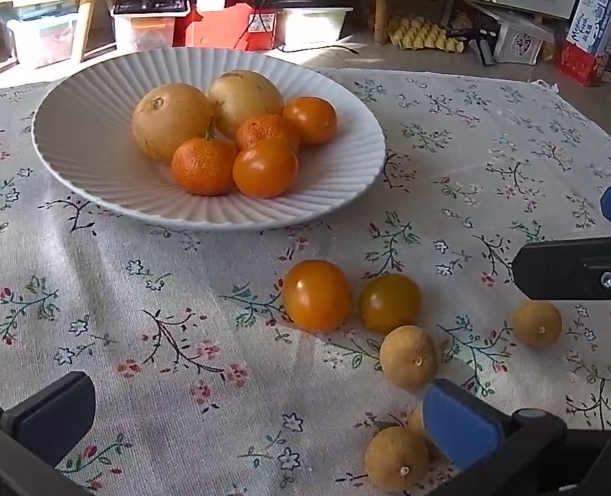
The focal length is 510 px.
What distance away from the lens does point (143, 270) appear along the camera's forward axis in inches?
9.31

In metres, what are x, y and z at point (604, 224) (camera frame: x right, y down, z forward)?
(0.232, -0.019, 0.347)

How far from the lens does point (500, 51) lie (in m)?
1.52

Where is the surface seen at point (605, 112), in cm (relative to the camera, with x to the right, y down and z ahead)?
(104.0, -46.6, 150.0)

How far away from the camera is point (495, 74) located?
1459mm

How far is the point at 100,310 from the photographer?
0.698 feet

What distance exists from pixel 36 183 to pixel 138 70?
0.11 metres

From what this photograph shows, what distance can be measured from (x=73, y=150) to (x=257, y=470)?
0.613 ft

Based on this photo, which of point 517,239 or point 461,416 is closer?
point 461,416

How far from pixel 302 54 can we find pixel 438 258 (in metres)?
1.10

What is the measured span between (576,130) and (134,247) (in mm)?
463

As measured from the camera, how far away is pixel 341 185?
26.0 cm

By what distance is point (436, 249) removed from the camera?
27.9cm

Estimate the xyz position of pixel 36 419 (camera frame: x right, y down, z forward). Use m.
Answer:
(-0.056, 0.036, 0.093)

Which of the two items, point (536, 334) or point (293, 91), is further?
point (293, 91)

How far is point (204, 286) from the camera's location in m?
0.24

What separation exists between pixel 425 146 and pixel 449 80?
0.16m

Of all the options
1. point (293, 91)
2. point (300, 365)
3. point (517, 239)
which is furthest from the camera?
point (293, 91)

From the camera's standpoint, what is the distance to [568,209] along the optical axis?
35.4cm

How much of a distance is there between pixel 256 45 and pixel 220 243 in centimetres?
108.6

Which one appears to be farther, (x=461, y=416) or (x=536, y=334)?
(x=536, y=334)

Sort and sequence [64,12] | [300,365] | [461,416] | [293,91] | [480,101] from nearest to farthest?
1. [461,416]
2. [300,365]
3. [293,91]
4. [480,101]
5. [64,12]

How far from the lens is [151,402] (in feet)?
0.60
